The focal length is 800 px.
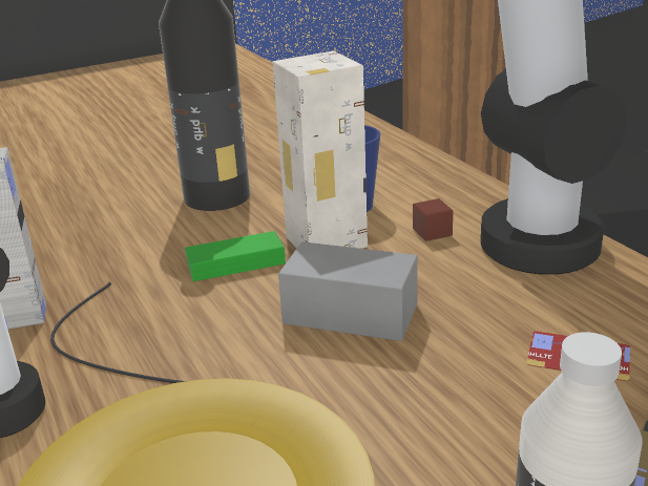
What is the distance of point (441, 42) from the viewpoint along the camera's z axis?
193.7cm

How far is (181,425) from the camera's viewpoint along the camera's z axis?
649 millimetres

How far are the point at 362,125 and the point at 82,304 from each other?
13.75 inches

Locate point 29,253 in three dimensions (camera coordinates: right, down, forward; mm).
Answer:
(-290, 10, 786)

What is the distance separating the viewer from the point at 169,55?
3.074 feet

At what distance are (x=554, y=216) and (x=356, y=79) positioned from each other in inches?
9.91

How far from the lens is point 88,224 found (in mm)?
1003

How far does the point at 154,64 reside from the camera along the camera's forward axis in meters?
1.656

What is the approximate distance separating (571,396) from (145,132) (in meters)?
0.999

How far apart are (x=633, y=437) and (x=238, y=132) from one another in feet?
2.214

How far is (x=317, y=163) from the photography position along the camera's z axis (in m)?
0.839

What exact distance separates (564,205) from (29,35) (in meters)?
1.191

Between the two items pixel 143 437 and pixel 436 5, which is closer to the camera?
pixel 143 437

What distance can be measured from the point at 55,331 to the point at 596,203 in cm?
215.0

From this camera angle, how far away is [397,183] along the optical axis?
106.9 centimetres

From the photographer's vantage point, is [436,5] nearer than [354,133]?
No

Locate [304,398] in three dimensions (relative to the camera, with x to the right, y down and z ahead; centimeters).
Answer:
(-1.7, 12.9, 66.1)

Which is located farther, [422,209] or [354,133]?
[422,209]

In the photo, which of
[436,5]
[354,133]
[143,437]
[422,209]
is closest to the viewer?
[143,437]

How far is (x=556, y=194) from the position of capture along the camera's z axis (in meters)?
0.825

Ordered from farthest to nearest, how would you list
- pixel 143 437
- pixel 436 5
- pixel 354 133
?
pixel 436 5 > pixel 354 133 > pixel 143 437

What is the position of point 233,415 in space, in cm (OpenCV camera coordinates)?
(-7.4, 14.1, 65.4)

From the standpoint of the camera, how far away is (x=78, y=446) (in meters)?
0.625
